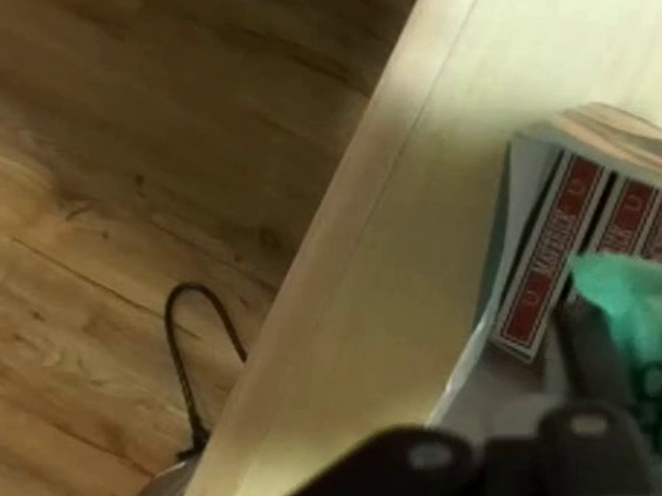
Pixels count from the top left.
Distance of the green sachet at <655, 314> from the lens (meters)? 0.162 m from the camera.
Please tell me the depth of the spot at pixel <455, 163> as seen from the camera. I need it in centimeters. Somewhere near 48.4 cm.
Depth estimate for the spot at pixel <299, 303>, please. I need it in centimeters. 51.8 cm from the camera.
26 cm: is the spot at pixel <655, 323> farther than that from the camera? Nope.
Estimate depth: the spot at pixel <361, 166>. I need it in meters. Depth: 0.498 m.
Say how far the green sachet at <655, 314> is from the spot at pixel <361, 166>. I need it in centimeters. Close to 34.1 cm.
